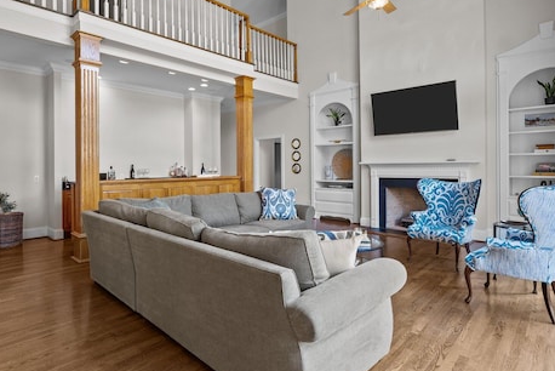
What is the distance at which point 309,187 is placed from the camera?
7797mm

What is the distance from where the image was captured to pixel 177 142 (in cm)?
775

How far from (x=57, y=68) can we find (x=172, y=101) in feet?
8.50

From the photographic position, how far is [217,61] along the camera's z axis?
567 cm

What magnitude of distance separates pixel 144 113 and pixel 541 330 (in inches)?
275

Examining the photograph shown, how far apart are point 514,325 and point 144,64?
525cm

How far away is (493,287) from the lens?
3.62m

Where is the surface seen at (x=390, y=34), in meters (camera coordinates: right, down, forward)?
(2.06, -2.81, 6.30)

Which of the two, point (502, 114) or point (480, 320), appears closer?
point (480, 320)

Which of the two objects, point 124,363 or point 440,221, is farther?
point 440,221

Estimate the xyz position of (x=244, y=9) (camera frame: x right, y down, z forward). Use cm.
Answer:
(-93, -476, 877)

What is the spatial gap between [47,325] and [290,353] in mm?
2099

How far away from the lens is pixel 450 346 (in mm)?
2474

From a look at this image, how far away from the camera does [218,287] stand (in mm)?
1855

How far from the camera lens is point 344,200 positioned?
7301mm

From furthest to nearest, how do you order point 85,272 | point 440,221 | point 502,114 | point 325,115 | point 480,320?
point 325,115 > point 502,114 > point 440,221 > point 85,272 > point 480,320

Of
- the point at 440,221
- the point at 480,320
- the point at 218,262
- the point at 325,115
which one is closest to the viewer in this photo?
the point at 218,262

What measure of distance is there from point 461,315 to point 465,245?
1.43 meters

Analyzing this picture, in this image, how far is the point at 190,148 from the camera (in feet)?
25.4

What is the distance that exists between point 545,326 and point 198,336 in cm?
258

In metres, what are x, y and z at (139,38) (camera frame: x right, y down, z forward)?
(-1.97, -2.10, 4.52)

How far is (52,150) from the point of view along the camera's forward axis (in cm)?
547

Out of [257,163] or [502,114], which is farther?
[257,163]
